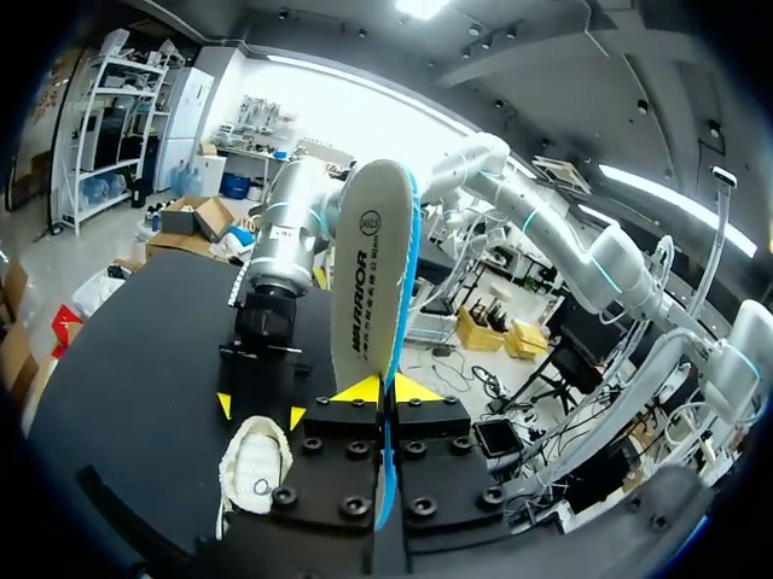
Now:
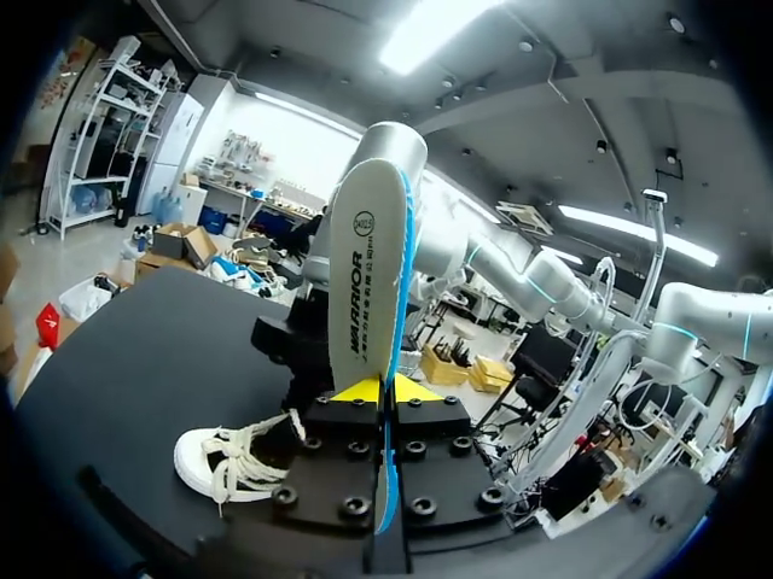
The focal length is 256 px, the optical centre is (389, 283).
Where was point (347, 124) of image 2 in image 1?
[369, 78]
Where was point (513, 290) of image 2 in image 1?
[574, 269]
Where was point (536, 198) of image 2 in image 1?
[575, 155]
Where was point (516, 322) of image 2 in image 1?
[551, 282]
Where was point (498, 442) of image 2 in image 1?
[531, 424]
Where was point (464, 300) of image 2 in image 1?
[502, 260]
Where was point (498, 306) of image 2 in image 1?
[534, 265]
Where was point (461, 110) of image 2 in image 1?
[491, 60]
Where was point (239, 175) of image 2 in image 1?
[260, 138]
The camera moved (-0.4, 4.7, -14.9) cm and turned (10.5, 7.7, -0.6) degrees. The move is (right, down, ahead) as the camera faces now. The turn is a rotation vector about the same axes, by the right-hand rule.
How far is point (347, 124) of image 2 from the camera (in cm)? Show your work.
Same point in image 1: (369, 78)
Lens distortion: too large to triangulate
Depth by eye: about 394.8 cm
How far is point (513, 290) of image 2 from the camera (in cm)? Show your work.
Same point in image 1: (574, 269)
Lens distortion: too large to triangulate
Depth by eye: about 61.1 cm
